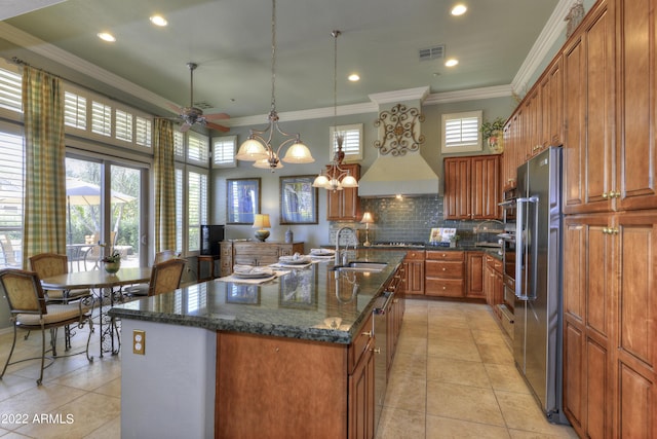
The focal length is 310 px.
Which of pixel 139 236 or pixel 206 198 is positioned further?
pixel 206 198

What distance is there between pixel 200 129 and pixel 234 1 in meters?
4.03

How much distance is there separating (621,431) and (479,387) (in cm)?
114

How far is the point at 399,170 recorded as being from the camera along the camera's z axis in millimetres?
5387

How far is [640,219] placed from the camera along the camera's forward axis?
137 cm

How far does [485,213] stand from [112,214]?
6.08 m

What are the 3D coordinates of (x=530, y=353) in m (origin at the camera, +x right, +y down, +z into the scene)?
(1.61, 1.07, 2.44)

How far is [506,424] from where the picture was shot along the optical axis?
2.07 metres

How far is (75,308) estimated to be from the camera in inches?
112

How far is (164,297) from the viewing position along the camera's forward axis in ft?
5.51

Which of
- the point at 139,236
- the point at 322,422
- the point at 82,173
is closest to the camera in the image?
the point at 322,422

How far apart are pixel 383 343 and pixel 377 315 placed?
0.39 meters

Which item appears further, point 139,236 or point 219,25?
point 139,236

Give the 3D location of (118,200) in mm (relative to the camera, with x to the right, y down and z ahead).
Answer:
(-3438, -303, 5000)

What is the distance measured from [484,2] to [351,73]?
1970 mm

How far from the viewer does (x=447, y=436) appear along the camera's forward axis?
1.95 m

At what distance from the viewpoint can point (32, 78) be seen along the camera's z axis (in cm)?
369

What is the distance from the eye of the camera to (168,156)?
5.61 metres

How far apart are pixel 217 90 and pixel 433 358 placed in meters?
5.16

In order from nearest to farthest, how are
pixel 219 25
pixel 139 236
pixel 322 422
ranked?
pixel 322 422
pixel 219 25
pixel 139 236

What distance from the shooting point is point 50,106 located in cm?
387

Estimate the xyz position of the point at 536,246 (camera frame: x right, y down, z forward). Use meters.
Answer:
(1.55, 0.20, 2.27)

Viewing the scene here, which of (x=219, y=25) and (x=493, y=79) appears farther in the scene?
(x=493, y=79)
